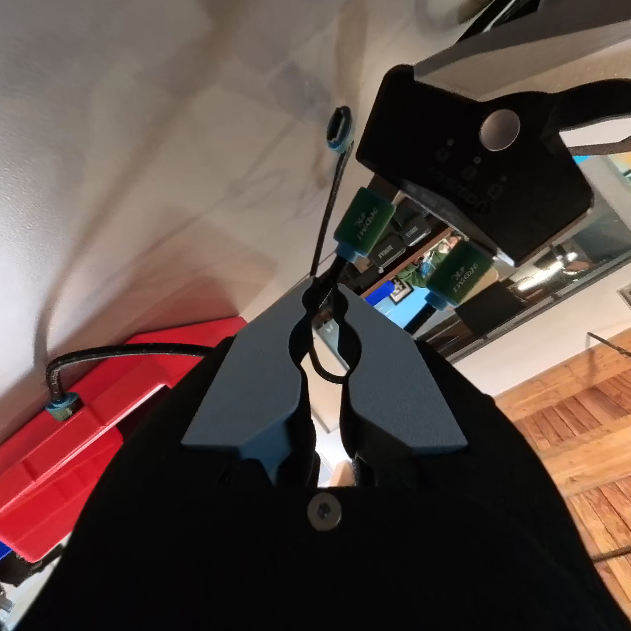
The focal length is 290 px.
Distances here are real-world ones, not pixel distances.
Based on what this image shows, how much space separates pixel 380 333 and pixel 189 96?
10.5cm

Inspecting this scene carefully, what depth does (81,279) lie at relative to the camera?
0.496 feet

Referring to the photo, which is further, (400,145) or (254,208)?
(254,208)

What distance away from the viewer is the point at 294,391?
0.256 ft

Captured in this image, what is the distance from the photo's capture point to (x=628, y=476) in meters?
2.38

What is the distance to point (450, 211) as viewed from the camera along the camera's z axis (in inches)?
4.89

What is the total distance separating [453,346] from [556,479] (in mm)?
1763

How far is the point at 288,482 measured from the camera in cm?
15.0

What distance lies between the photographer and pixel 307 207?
10.74 inches

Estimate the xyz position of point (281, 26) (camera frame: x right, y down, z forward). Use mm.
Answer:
(-11, -101, 100)

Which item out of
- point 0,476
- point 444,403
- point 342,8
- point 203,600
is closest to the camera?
point 203,600

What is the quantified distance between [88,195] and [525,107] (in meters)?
0.17

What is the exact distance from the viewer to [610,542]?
6.961 ft

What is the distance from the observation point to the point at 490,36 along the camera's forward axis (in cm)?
9.3

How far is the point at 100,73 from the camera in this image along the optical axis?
0.08 metres

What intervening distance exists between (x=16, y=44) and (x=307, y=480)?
0.20 metres

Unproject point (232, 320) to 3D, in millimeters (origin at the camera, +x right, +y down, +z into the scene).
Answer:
(-129, 7, 468)

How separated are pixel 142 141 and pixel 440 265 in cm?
13.1

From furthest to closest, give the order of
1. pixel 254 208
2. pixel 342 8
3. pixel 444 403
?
pixel 254 208 → pixel 342 8 → pixel 444 403

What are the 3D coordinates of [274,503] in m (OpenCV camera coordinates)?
(-0.007, 0.033, 0.052)

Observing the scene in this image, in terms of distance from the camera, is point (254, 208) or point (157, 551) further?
point (254, 208)

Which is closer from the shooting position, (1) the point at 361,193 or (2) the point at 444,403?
(2) the point at 444,403

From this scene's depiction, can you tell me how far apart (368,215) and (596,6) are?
8.9cm
